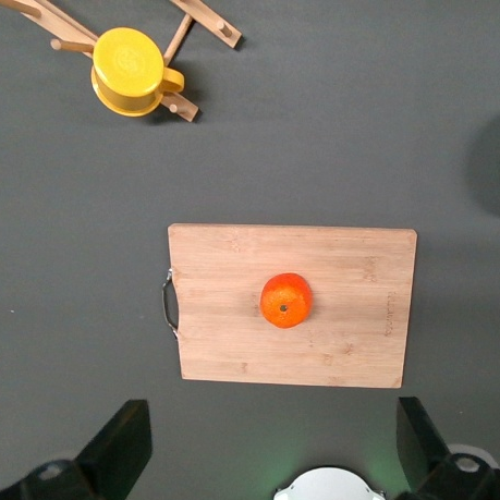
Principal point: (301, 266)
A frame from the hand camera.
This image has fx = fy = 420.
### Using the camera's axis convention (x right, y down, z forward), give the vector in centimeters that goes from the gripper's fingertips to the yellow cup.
-15.9, -25.8, 25.7

